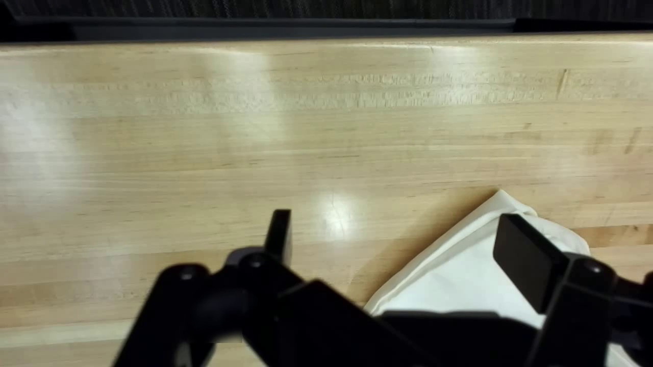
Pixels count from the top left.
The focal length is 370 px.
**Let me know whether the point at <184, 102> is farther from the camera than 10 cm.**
yes

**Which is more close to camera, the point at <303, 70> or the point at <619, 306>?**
the point at <619, 306>

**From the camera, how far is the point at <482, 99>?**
31.4 cm

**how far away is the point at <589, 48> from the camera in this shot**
30.4 cm

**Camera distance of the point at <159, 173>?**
31.4 cm

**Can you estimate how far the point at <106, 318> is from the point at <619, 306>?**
41.4 cm

